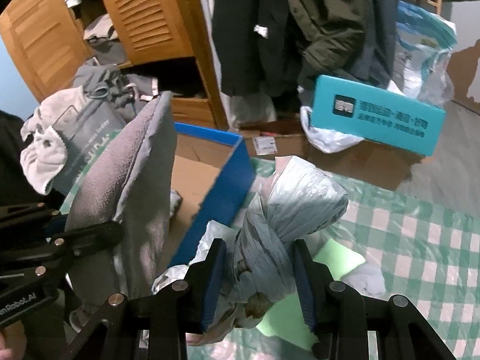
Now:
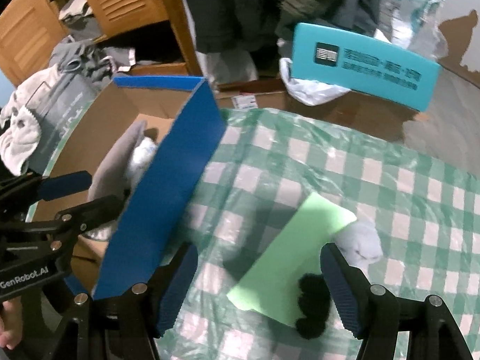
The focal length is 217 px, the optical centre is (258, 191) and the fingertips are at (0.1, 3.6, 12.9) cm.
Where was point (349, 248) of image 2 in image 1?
[359, 286]
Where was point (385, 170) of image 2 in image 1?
[392, 218]
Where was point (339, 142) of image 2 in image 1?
[353, 195]
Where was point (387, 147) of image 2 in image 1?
[394, 198]
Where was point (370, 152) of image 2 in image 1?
[380, 203]
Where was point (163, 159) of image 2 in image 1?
[206, 207]
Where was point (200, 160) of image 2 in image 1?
[232, 207]
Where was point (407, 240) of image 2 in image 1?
[408, 278]
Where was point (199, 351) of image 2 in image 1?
out of view
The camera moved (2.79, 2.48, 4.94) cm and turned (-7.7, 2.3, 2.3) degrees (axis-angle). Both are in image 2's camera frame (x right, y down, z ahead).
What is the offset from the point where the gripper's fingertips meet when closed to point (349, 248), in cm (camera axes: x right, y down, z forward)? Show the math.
Same point in image 1: (359, 286)
Lens distortion: too large to triangulate
Depth by eye ≈ 22.1 cm
Right of the camera ≈ 10.2 cm
Down from the camera ≈ 6.3 cm
From the fingertips = (right, down, depth) - fingertips = (10.2, 6.3, 22.1) - (0.1, 3.6, 12.9) = (10.1, 2.7, 9.2) cm
Between the fingers? no
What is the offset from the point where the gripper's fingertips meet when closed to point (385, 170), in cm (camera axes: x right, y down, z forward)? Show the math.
Same point in image 1: (392, 218)
Lens distortion: too large to triangulate
Depth by eye ≈ 28.1 cm
Right of the camera ≈ 18.9 cm
Down from the camera ≈ -3.1 cm
From the fingertips = (right, down, depth) - fingertips = (18.9, -3.1, 28.1) - (0.1, 3.6, 12.9) = (18.8, -6.7, 15.2) cm
Between the fingers? no
